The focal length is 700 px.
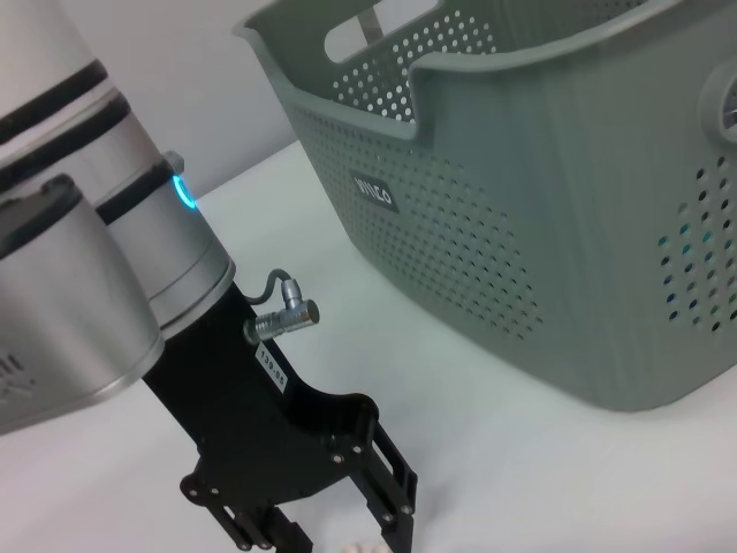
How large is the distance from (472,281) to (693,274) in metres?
0.109

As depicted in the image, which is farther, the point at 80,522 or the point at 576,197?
the point at 80,522

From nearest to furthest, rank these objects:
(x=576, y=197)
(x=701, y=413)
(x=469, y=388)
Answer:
(x=576, y=197) < (x=701, y=413) < (x=469, y=388)

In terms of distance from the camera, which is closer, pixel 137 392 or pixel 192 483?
pixel 192 483

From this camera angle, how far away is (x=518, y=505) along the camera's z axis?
33.1 cm

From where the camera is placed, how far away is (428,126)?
0.972ft

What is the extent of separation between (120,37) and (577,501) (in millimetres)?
664

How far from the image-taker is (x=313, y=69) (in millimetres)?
542

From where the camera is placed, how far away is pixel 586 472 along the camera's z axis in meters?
0.331

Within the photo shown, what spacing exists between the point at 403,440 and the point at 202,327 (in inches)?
7.16

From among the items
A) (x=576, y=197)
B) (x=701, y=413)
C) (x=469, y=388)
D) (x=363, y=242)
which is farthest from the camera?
(x=363, y=242)

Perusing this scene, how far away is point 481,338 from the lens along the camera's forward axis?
1.348ft

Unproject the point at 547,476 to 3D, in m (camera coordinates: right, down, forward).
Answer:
(0.083, 0.094, 0.337)

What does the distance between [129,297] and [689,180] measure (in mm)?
207

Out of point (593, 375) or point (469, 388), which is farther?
point (469, 388)

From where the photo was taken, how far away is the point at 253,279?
614 mm

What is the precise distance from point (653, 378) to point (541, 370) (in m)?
0.061

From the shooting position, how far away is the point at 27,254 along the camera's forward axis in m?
0.180

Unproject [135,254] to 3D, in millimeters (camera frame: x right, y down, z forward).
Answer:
(-75, -8, 220)

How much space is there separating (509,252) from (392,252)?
0.156 m

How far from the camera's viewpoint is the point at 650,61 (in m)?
0.235

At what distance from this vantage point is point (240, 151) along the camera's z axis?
0.853 m

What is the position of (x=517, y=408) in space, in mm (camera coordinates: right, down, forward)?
(77, 69, 378)
